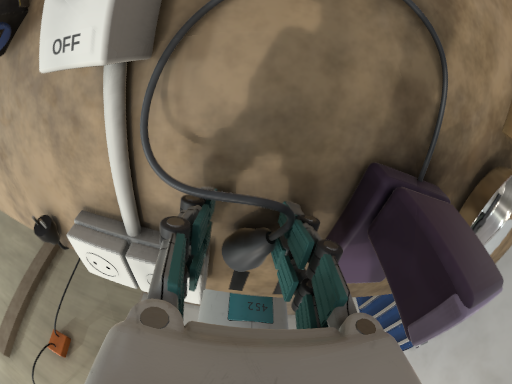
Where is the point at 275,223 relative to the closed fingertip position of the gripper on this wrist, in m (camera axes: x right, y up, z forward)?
(0.025, 0.002, 0.035)

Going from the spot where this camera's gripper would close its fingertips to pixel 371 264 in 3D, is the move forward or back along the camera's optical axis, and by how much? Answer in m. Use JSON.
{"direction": "forward", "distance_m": 0.031}

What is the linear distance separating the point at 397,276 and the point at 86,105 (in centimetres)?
24.9

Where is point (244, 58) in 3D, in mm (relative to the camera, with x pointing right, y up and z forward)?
(-7, 78, 103)

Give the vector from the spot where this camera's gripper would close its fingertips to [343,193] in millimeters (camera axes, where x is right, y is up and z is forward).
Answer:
(81, 29, 15)

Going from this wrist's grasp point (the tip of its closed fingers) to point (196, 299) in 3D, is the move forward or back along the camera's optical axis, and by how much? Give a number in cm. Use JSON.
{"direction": "forward", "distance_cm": 5.3}

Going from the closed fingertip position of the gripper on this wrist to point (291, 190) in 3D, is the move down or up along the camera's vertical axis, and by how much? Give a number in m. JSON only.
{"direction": "up", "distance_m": 0.031}

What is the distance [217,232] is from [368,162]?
0.146m

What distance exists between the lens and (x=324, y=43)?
9.5 centimetres

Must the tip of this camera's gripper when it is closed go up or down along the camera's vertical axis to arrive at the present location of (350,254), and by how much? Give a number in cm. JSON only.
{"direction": "down", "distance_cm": 2.5}

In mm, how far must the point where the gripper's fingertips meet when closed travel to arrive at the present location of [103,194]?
146

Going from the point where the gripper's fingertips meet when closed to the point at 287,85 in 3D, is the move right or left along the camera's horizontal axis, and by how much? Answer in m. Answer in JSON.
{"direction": "right", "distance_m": 0.027}

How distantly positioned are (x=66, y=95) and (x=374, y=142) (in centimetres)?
24.9

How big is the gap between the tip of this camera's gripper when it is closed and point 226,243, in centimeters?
3.0

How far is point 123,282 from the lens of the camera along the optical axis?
0.190 meters

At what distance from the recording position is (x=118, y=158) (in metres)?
0.124

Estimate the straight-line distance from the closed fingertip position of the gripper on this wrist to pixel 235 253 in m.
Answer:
0.022

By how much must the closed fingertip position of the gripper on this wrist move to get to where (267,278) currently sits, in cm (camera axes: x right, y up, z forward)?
(2.2, -7.7, 9.4)

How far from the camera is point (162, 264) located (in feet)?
0.220

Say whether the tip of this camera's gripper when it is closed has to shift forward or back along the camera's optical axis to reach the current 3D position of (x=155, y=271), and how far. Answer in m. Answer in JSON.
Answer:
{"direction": "back", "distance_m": 0.082}
